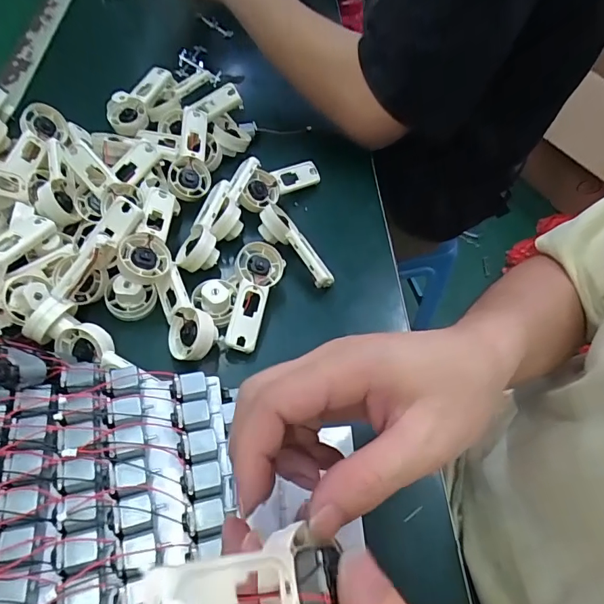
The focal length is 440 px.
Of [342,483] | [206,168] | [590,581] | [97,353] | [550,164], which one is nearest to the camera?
[342,483]

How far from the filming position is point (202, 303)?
36.3 centimetres

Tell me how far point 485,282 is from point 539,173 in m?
0.361

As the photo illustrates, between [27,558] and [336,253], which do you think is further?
[336,253]

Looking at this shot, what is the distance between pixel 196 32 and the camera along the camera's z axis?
2.106 feet

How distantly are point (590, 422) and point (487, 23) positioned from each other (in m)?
0.365

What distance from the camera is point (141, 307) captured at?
0.358 meters

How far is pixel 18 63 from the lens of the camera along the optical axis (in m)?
0.535

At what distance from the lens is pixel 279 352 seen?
0.380 meters

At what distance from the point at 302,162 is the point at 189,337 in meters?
0.221

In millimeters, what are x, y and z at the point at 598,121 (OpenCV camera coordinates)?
(771, -470, 1148)

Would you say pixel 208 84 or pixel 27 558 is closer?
pixel 27 558

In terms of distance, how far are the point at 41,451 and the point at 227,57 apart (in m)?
0.653

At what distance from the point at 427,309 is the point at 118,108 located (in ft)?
2.487

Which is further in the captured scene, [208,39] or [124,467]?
[208,39]

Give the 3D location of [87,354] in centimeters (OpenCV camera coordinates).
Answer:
(-15.4, 3.8, 31.7)

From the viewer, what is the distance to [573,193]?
1.421 m

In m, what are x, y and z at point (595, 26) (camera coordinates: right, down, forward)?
(0.341, -0.320, 0.513)

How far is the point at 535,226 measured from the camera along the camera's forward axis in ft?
4.716

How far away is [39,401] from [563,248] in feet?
1.244

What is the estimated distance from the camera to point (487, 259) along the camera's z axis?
138.5cm

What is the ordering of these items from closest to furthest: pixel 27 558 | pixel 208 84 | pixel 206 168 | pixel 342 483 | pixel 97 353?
pixel 342 483
pixel 27 558
pixel 97 353
pixel 206 168
pixel 208 84

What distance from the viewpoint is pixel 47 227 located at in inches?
14.02
